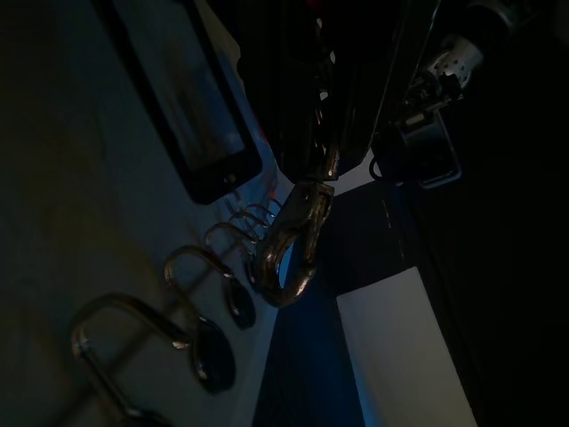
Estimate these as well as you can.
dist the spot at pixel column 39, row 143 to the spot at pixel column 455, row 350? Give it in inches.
39.2 inches
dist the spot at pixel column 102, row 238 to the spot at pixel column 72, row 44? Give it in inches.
2.6 inches
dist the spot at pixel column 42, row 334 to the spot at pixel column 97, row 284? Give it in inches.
0.8 inches
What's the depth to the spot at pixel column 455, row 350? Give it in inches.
34.6 inches
